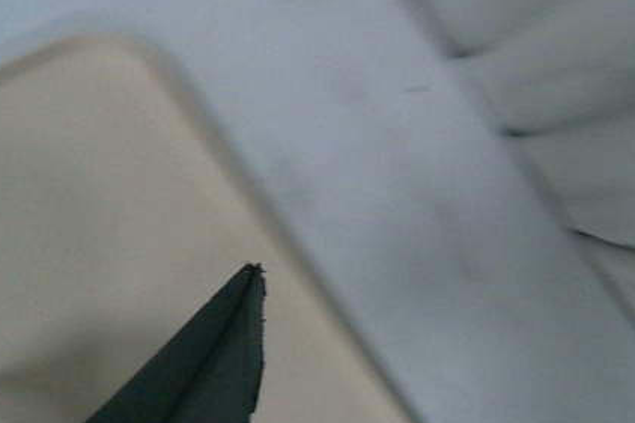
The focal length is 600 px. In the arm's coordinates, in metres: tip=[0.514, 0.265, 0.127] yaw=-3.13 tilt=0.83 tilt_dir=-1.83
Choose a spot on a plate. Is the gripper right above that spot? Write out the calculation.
Plate: pixel (54, 217)
Going straight down, the gripper lands at: (287, 286)
Offset right in the image ~ -0.099 m
Offset up in the image ~ 0.026 m
Image right, in the arm's axes = (cos(yaw), sin(yaw)) = (cos(-3.13), sin(-3.13)) = (-1.000, -0.012)
Image up, in the arm's axes = (-sin(yaw), cos(yaw)) = (0.012, -1.000)
Move = offset right * image right + offset up * image up = -0.099 * (-1.000, -0.012) + 0.026 * (0.012, -1.000) = (0.099, -0.025) m
Target = tip + move = (0.514, 0.265) + (0.099, -0.025) = (0.613, 0.240) m
Distance to move = sqrt(0.099**2 + (-0.025)**2) = 0.102 m
Lined up (within 0.02 m)? 0.102 >= 0.02, so no
